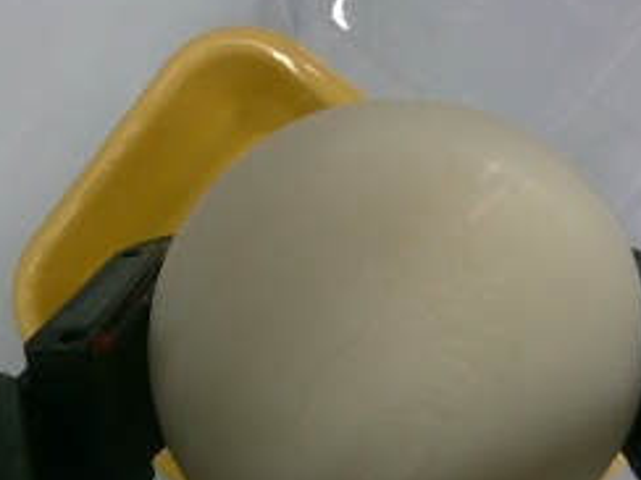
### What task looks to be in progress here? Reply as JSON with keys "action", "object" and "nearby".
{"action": "gripping, maybe picking or placing", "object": "round cream-white object", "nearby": "yellow tray"}

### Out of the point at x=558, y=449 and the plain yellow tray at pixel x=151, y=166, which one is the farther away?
plain yellow tray at pixel x=151, y=166

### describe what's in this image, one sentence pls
A large, smooth, cream-white round object sits between dark gripper fingers, in front of a glossy yellow tray on a whitish surface.

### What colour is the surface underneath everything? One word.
White

